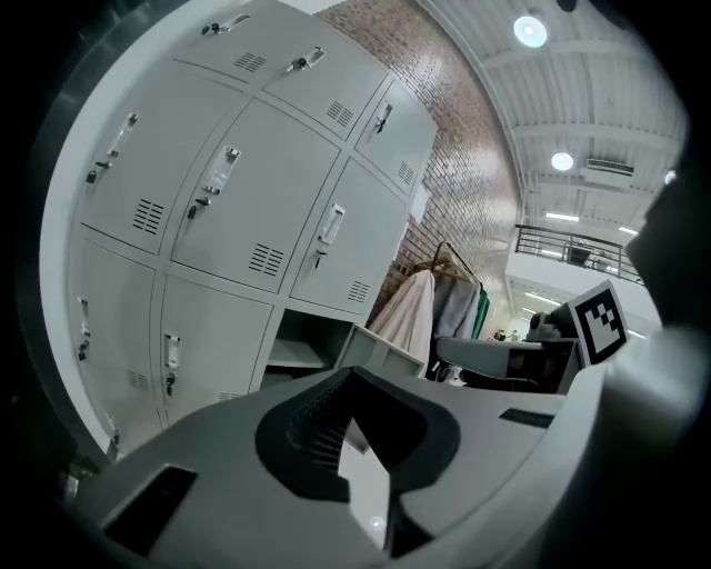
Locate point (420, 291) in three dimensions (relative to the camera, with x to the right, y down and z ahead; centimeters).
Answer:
(41.2, 6.6, 96.0)

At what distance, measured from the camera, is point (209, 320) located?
0.317 m

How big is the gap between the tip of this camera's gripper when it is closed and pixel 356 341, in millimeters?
464

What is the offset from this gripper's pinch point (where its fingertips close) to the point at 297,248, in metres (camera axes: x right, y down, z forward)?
(-0.141, -0.132, 0.282)

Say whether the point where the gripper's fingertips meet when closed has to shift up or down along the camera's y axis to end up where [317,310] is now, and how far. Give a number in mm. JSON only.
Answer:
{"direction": "down", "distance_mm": 31}

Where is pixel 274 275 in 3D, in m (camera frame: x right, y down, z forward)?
(-0.184, -0.014, 0.380)

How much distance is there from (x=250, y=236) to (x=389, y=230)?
1.331 ft

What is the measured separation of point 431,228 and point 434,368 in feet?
4.505

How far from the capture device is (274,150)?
0.301m

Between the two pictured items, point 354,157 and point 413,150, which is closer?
point 354,157

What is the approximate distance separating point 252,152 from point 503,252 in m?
4.681

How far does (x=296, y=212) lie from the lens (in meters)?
0.369

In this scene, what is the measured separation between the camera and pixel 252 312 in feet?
1.214

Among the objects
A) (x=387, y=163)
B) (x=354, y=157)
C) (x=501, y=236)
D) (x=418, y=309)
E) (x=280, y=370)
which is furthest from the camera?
(x=501, y=236)

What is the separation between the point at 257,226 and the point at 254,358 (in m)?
0.345

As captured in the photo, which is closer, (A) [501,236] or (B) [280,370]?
(B) [280,370]

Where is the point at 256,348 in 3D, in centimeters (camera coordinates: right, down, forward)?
(-25.5, 18.0, 39.3)

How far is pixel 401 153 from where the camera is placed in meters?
0.480

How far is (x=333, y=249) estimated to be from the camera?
445 mm

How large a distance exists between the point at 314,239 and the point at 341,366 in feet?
1.455

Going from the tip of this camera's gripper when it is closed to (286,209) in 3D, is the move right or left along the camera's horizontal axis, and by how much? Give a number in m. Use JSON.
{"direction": "left", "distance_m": 0.159}

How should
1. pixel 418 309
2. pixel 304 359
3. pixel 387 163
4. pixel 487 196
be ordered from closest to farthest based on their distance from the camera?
pixel 387 163 → pixel 304 359 → pixel 418 309 → pixel 487 196

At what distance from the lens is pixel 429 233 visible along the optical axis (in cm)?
131.2

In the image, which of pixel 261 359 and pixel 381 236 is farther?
pixel 381 236

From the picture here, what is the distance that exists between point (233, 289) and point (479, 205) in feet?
8.703

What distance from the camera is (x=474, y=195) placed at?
66.00 inches

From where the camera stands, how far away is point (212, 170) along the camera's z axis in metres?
0.248
